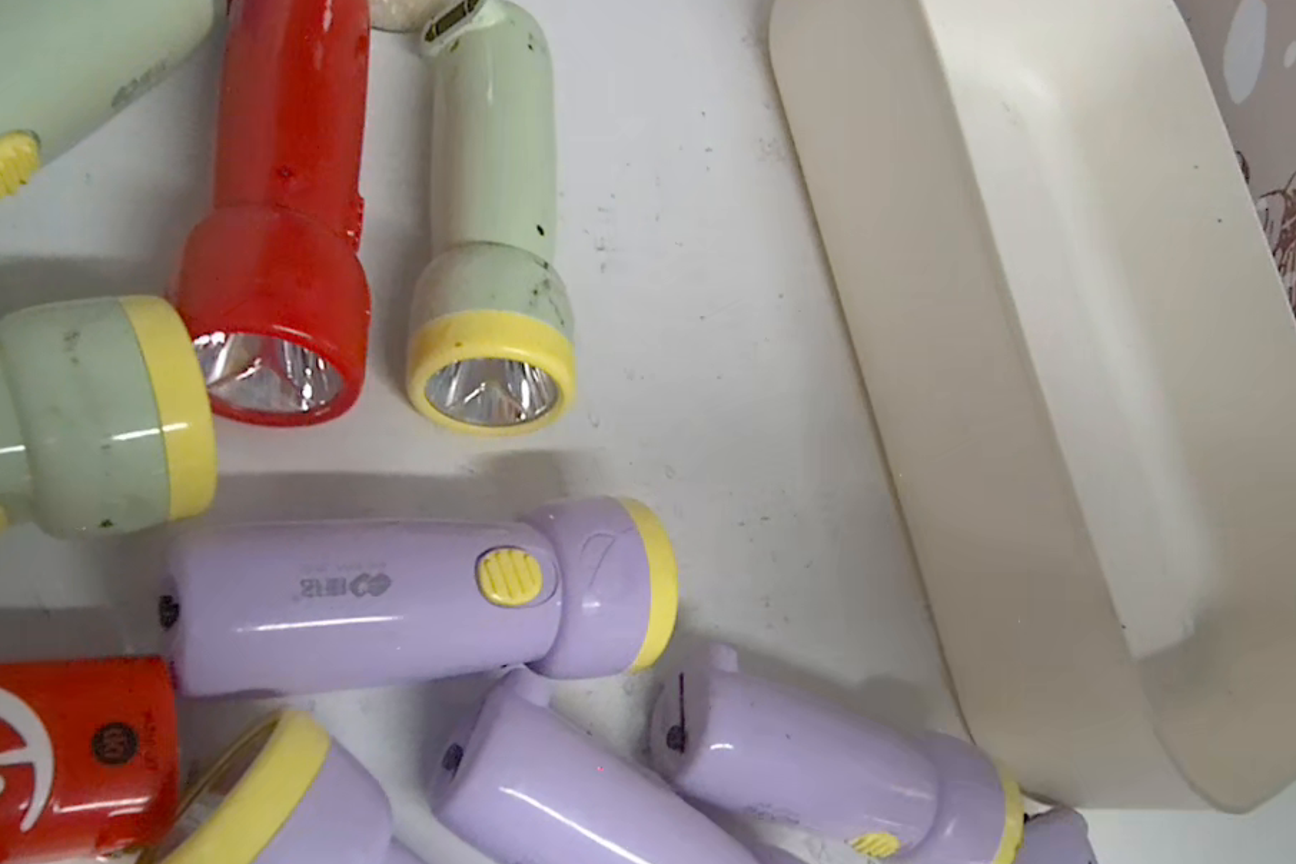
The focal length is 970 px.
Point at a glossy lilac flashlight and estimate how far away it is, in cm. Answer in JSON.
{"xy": [295, 607], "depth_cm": 20.1}
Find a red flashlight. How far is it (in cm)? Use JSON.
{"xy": [266, 272], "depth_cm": 21.2}
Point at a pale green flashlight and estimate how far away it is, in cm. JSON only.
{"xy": [495, 332], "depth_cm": 24.1}
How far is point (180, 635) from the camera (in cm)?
19.3
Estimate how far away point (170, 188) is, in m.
0.25
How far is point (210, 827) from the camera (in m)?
0.18
